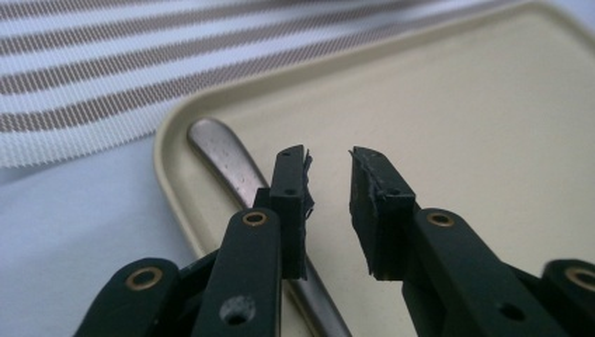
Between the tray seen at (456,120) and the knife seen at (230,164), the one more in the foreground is the knife.
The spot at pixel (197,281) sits 7cm from the camera.
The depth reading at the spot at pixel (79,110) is 13cm.
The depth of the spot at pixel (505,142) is 19cm.
